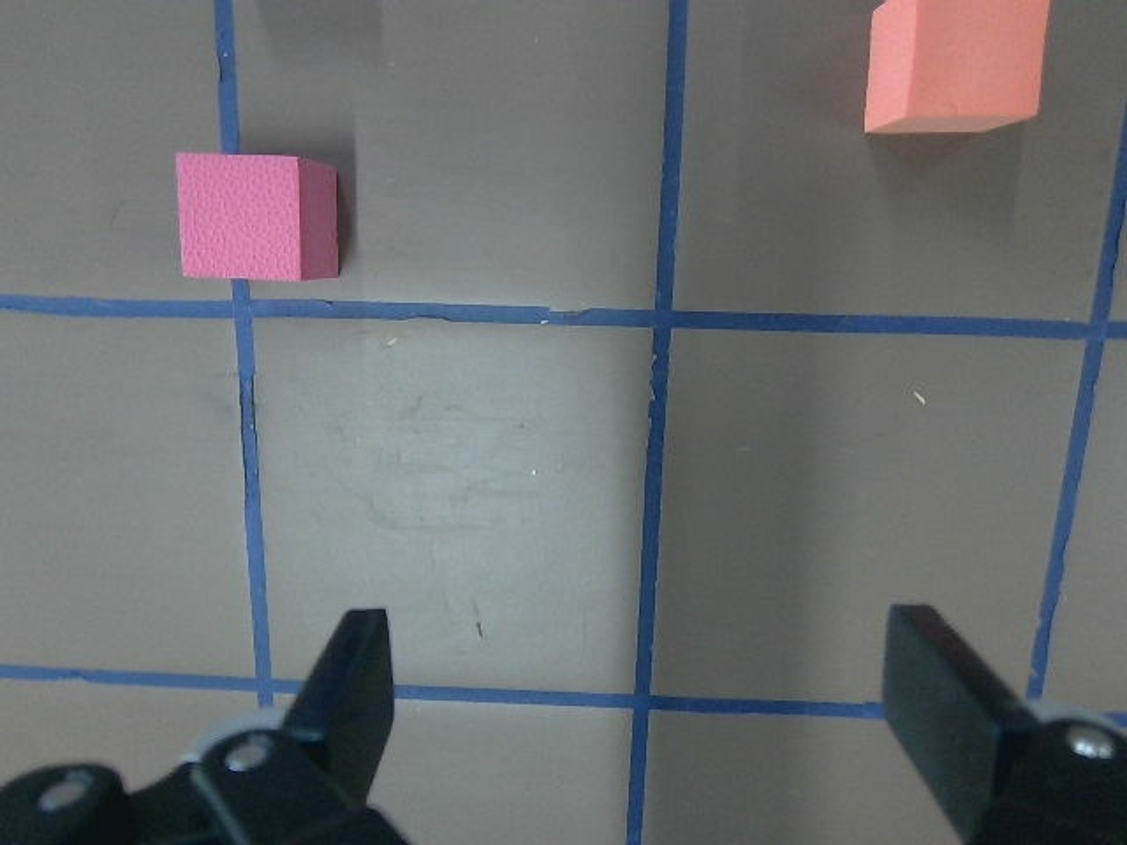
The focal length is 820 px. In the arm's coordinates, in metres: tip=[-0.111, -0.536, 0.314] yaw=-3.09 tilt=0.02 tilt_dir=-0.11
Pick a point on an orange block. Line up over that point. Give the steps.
Orange block: at (953, 62)
Spot straight below the gripper: (621, 375)
Error right in the picture: about 0.151 m
Error up in the picture: about 0.151 m
Picture right, in the arm's axes = (cos(yaw), sin(yaw)) = (cos(-3.09), sin(-3.09)) = (-0.999, -0.052)
Picture up, in the arm's axes = (-sin(yaw), cos(yaw)) = (0.052, -0.999)
Move = error right * picture right + error up * picture up = 0.151 * (-0.999, -0.052) + 0.151 * (0.052, -0.999) = (-0.143, -0.159) m
New position = tip + move = (-0.111, -0.536) + (-0.143, -0.159) = (-0.254, -0.695) m
Length of the move = sqrt((-0.143)^2 + (-0.159)^2) = 0.214 m
Already lined up (within 0.02 m)? 0.214 >= 0.02, so no
